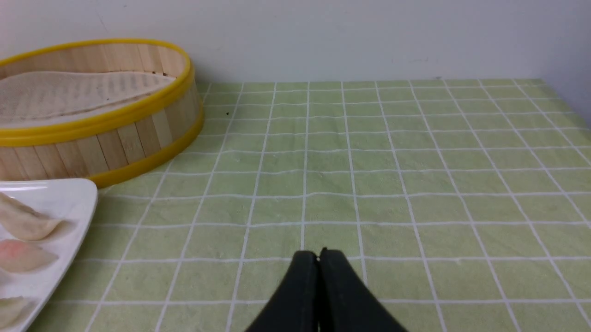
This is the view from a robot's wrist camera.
<question>how far away is the basket at column 116, row 138 from the camera in this shot
(in cm) No need to be exact.</question>
<answer>40</answer>
<question>How much is the distance from the plate at column 69, row 203 to the basket at column 116, row 138? (in cm) No need to be exact.</question>
<answer>7</answer>
<question>I need the depth offset of pixel column 63, row 14 relative to pixel column 218, row 151, please. (in cm) No need to be exact.</question>
<answer>11</answer>
<question>If I'm looking through this camera, how far away is the plate at column 69, row 203? (in cm) No need to be exact.</question>
<answer>37</answer>
